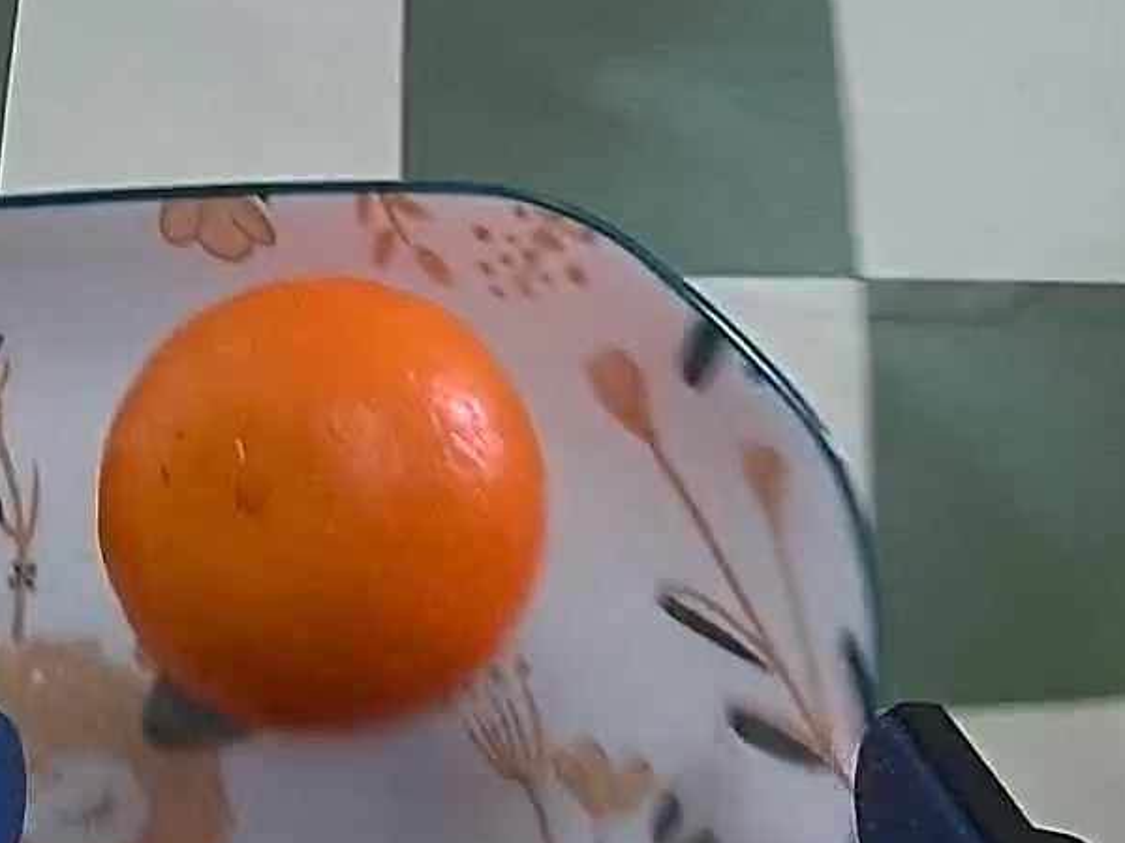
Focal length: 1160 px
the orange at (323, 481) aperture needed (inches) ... 2.4
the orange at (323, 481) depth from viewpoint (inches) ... 5.6
